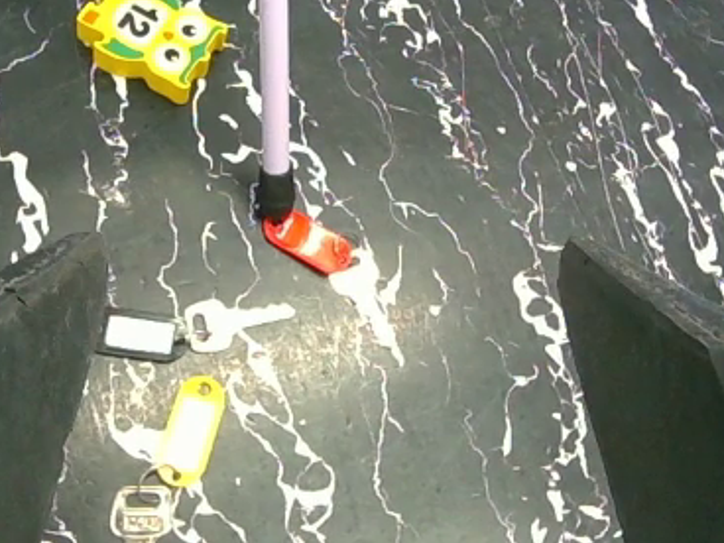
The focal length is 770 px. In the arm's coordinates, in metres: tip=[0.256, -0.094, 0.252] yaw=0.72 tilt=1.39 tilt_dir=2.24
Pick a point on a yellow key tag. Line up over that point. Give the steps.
Yellow key tag: at (201, 398)
Going straight down, the gripper lands at: (187, 441)
Offset right in the image: about 0.004 m
Offset up in the image: about 0.020 m
Image right, in the arm's axes = (cos(yaw), sin(yaw)) = (cos(0.72), sin(0.72)) = (0.752, 0.659)
Image up, in the arm's axes = (-sin(yaw), cos(yaw)) = (-0.659, 0.752)
Move = offset right * image right + offset up * image up = 0.004 * (0.752, 0.659) + 0.020 * (-0.659, 0.752) = (-0.010, 0.018) m
Goal = tip + move = (0.256, -0.094) + (-0.010, 0.018) = (0.246, -0.076) m
Length of the move = sqrt((-0.010)^2 + 0.018^2) = 0.021 m
Lined up before the move (within 0.02 m)? 0.021 >= 0.02, so no
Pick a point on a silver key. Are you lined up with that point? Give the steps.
Silver key: at (213, 321)
Going straight down, the gripper lands at: (187, 441)
Offset right in the image: about 0.006 m
Offset up in the image: about 0.056 m
Image right, in the arm's axes = (cos(yaw), sin(yaw)) = (cos(0.72), sin(0.72)) = (0.752, 0.659)
Image up, in the arm's axes = (-sin(yaw), cos(yaw)) = (-0.659, 0.752)
Move = offset right * image right + offset up * image up = 0.006 * (0.752, 0.659) + 0.056 * (-0.659, 0.752) = (-0.032, 0.046) m
Goal = tip + move = (0.256, -0.094) + (-0.032, 0.046) = (0.224, -0.048) m
Length of the move = sqrt((-0.032)^2 + 0.046^2) = 0.056 m
Lined up (within 0.02 m)? 0.056 >= 0.02, so no
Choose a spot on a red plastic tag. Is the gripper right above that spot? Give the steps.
Red plastic tag: at (305, 241)
Going straight down, the gripper lands at: (187, 441)
Offset right in the image: about 0.051 m
Offset up in the image: about 0.102 m
Image right, in the arm's axes = (cos(yaw), sin(yaw)) = (cos(0.72), sin(0.72)) = (0.752, 0.659)
Image up, in the arm's axes = (-sin(yaw), cos(yaw)) = (-0.659, 0.752)
Move = offset right * image right + offset up * image up = 0.051 * (0.752, 0.659) + 0.102 * (-0.659, 0.752) = (-0.029, 0.110) m
Goal = tip + move = (0.256, -0.094) + (-0.029, 0.110) = (0.227, 0.016) m
Length of the move = sqrt((-0.029)^2 + 0.110^2) = 0.114 m
Lined up (within 0.02 m)? 0.114 >= 0.02, so no
